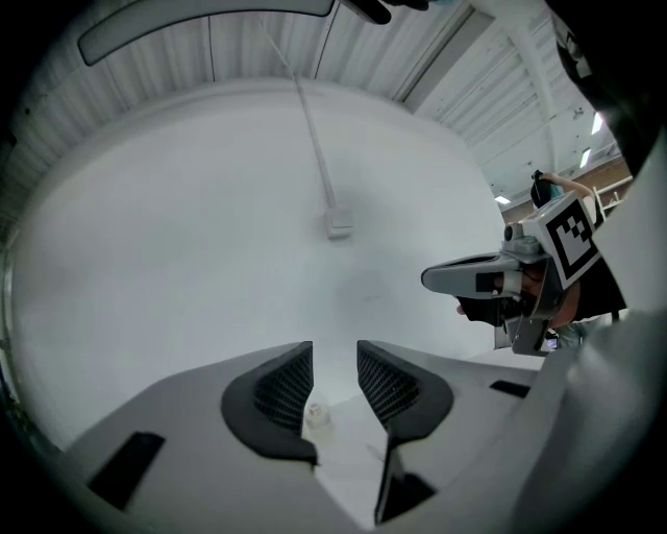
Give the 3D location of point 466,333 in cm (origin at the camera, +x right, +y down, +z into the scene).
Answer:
(68.8, 34.9, 62.9)

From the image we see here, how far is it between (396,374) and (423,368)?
0.01 metres

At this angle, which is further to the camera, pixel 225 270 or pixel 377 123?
pixel 377 123

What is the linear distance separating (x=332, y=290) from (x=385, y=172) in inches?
22.95

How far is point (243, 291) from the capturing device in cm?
39.3

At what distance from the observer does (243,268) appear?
1.325 feet

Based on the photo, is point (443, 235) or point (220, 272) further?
point (443, 235)

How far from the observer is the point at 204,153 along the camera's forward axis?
1.366 feet

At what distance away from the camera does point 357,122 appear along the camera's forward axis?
0.68 meters

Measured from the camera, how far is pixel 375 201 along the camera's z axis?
1.915 feet

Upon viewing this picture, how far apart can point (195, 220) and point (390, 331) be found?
2.392ft

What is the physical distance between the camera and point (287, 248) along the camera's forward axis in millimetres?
451

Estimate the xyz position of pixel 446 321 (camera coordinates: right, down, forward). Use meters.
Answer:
(0.509, 0.251, 0.593)

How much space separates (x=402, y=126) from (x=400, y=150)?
345 millimetres

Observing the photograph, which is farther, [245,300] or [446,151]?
[446,151]

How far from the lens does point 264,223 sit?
0.44 metres

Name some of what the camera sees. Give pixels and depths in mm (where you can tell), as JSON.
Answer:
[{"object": "small box", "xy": [339, 222], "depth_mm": 470}, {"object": "jar", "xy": [315, 418]}]

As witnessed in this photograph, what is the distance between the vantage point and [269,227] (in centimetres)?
44.6
